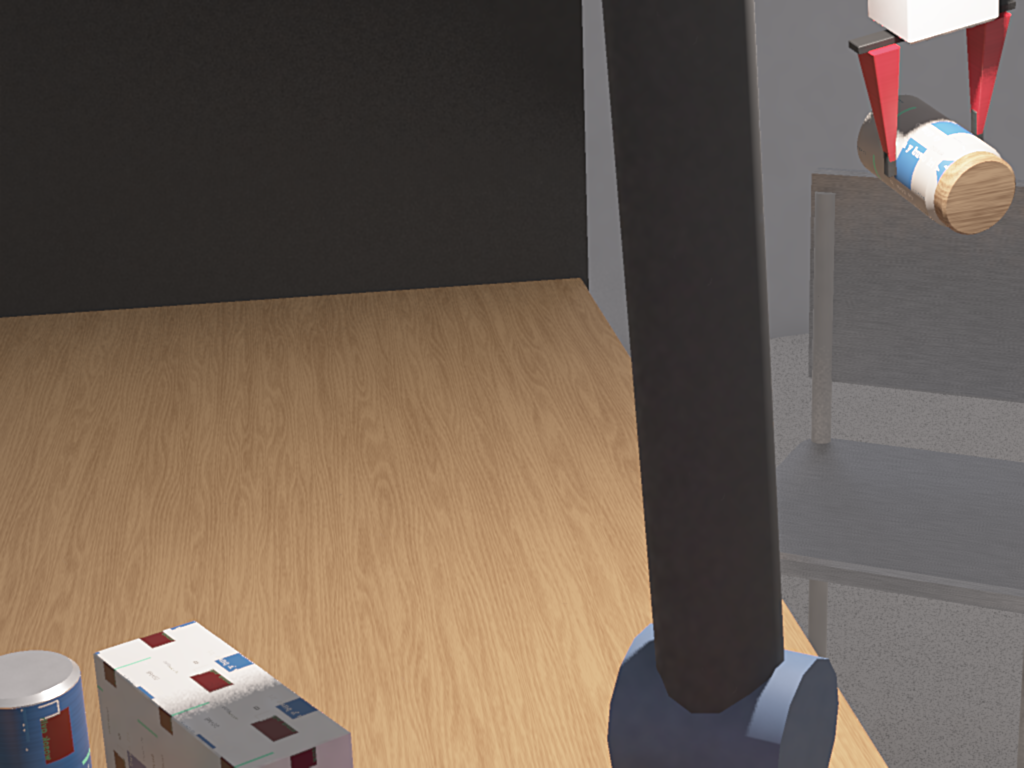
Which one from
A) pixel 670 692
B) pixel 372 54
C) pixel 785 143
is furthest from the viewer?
pixel 785 143

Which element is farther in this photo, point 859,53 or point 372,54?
point 372,54

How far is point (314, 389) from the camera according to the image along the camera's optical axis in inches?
80.53

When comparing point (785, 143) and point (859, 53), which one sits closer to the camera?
point (859, 53)

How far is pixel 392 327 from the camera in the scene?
7.425ft

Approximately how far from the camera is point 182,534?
166.5 centimetres

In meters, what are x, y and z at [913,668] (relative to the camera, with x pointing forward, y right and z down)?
(2.929, 0.640, 0.453)

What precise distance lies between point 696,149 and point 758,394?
14.7 cm

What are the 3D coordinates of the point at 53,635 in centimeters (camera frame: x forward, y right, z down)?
(147.7, -36.8, 20.2)

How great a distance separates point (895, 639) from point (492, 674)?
1.775 m

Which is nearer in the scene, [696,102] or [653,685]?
[696,102]

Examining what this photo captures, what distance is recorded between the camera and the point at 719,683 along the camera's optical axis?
1.051 m

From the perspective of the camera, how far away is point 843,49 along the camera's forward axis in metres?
4.452

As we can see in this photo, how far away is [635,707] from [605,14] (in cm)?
41.0

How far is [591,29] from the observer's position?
423.1cm

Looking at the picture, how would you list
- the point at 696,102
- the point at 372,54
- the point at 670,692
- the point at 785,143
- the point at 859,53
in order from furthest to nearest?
the point at 785,143 → the point at 372,54 → the point at 859,53 → the point at 670,692 → the point at 696,102

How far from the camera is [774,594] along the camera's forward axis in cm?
104.6

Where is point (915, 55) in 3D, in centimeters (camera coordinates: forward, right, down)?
(452.0, 99.2, -80.8)

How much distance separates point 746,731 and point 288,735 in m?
0.290

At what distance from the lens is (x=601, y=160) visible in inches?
170.61

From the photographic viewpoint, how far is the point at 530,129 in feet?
7.805

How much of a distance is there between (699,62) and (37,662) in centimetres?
59.7

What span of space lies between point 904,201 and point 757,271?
155.7 cm
